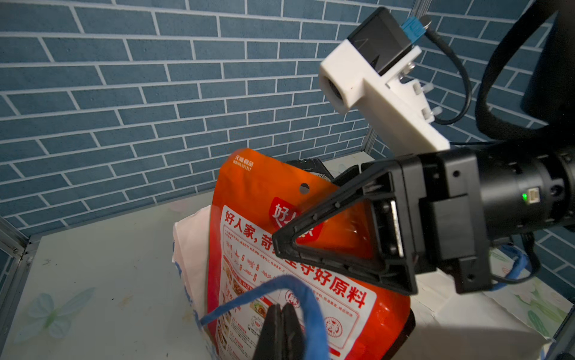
Question: I'd like the distance from the camera to pixel (76, 244). Report lengths in m. Reply in plain English.
Answer: Pixel (76, 244) sits about 0.481 m away.

Question: closer one? pixel (386, 87) / pixel (237, 52)
Reply in plain English.
Answer: Pixel (386, 87) is closest.

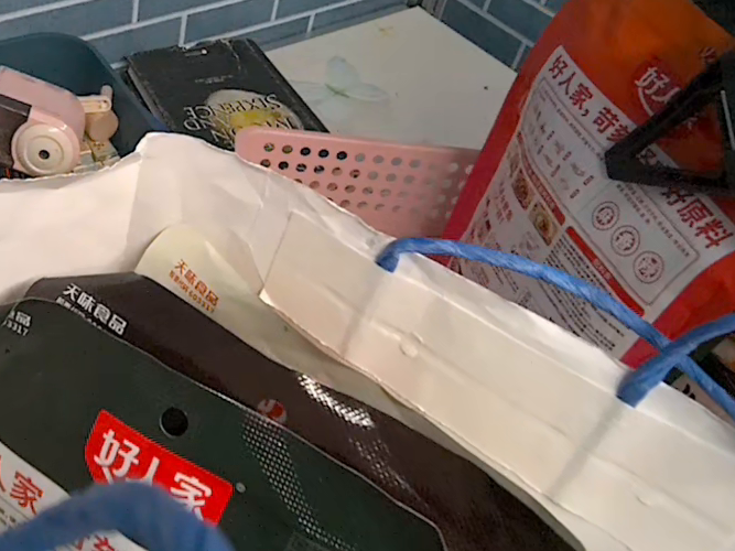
Question: I'd like the distance from the camera to pixel (687, 530). Report lengths in m. Reply in plain English.
Answer: Pixel (687, 530) sits about 0.241 m away.

Question: closer one? the orange-red packet at (585, 159) / pixel (517, 440)
Reply in plain English.
Answer: Pixel (517, 440) is closest.

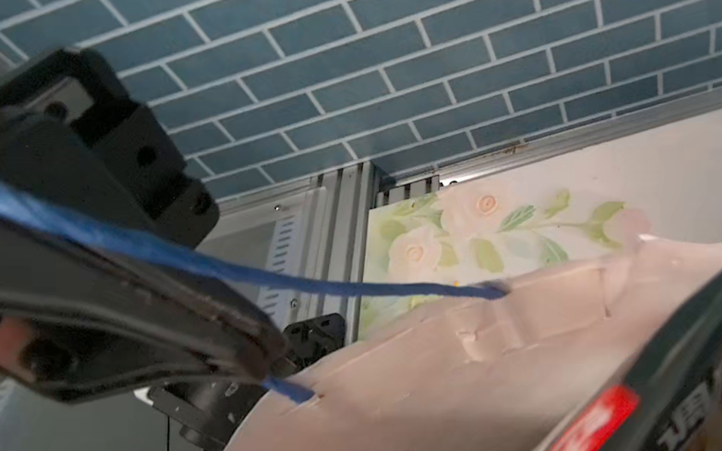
Question: I'd like the distance from the camera to pixel (370, 240). Report lengths in m. Reply in plain English.
Answer: Pixel (370, 240) sits about 0.613 m away.

Question: closer one? pixel (71, 375) / pixel (380, 409)
Reply in plain English.
Answer: Pixel (71, 375) is closest.

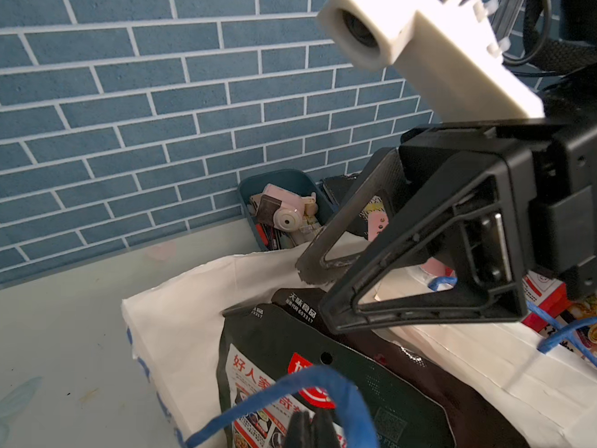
Question: I'd like the distance from the camera to pixel (401, 11). Report lengths in m. Reply in plain English.
Answer: Pixel (401, 11) sits about 0.105 m away.

Question: closer one? pixel (525, 122) / pixel (158, 441)
Reply in plain English.
Answer: Pixel (525, 122) is closest.

